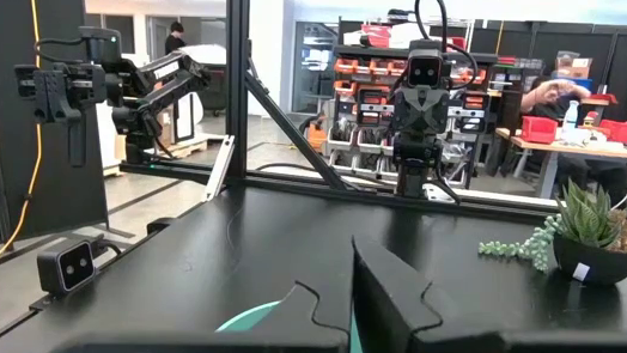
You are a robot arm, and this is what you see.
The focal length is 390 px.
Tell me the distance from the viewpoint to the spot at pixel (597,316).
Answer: Roughly 42.6 centimetres.
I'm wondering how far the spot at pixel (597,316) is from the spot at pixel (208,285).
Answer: Roughly 44.0 centimetres.
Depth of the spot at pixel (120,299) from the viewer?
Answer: Roughly 40.4 centimetres.
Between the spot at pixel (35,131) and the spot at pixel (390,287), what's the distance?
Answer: Roughly 250.6 centimetres.
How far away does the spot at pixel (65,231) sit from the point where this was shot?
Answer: Roughly 231.7 centimetres.
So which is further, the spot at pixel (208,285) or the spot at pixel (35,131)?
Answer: The spot at pixel (35,131).
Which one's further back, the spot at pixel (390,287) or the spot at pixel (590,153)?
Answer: The spot at pixel (590,153).
